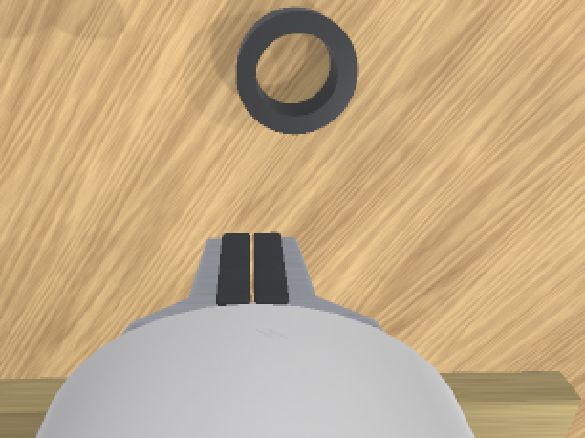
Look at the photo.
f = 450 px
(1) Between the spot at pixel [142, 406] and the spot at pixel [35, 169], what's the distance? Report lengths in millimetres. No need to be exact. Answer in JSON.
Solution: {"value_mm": 194}
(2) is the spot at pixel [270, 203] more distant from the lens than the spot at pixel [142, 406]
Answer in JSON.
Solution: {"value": true}
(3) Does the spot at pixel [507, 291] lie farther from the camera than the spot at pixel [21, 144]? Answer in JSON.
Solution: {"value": true}
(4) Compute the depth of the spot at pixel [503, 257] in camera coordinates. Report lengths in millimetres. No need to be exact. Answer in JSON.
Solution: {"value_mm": 250}
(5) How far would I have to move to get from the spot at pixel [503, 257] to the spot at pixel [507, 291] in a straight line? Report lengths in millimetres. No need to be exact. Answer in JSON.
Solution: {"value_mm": 24}
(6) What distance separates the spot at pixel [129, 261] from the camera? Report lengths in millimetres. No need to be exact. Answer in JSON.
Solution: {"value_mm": 229}
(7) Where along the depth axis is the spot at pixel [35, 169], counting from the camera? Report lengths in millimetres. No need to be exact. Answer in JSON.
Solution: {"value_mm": 200}
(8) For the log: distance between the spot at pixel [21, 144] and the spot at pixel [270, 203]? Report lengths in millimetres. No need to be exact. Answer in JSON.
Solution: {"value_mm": 117}
